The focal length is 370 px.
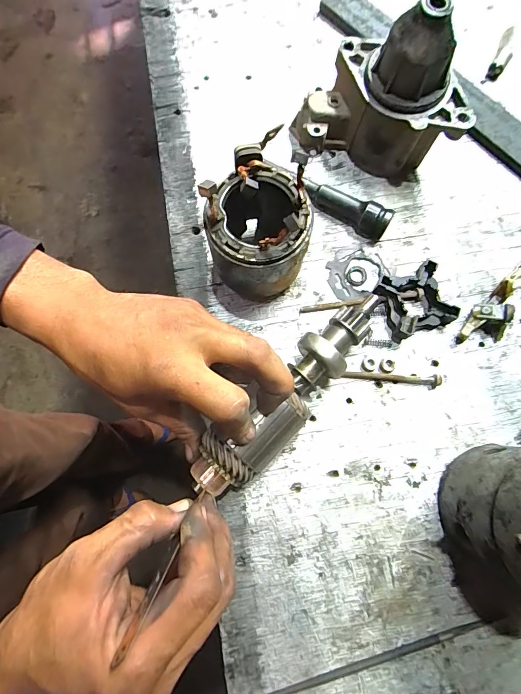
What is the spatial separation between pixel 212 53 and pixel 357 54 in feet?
0.510

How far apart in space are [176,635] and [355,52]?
0.412m

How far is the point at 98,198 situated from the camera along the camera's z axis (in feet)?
4.353

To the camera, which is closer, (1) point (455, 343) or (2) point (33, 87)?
(1) point (455, 343)

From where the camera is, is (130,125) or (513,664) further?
(130,125)

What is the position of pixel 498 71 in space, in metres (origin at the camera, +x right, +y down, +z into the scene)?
(0.230, -0.267, 0.357)

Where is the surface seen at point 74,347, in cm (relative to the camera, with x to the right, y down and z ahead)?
(-11.4, 0.0, 22.7)

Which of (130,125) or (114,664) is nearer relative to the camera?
(114,664)

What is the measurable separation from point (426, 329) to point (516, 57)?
0.295 m

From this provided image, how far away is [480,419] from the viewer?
29.4 cm

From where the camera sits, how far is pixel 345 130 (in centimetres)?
32.8

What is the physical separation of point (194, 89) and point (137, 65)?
1.450 m

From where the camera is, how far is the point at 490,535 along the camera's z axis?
21.8cm

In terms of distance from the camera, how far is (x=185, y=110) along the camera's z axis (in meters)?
0.359

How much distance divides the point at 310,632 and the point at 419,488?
13.0 centimetres

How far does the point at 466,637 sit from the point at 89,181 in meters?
1.546

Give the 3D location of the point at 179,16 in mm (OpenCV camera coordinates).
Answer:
(-84, -342, 382)

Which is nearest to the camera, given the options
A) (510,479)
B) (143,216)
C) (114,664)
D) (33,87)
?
(114,664)

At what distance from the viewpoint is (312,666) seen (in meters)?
0.258

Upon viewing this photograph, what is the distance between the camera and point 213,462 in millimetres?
245

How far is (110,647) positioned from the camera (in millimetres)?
165

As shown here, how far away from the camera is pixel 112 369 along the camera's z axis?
8.53 inches

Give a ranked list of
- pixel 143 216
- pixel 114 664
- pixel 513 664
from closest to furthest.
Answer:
1. pixel 114 664
2. pixel 513 664
3. pixel 143 216
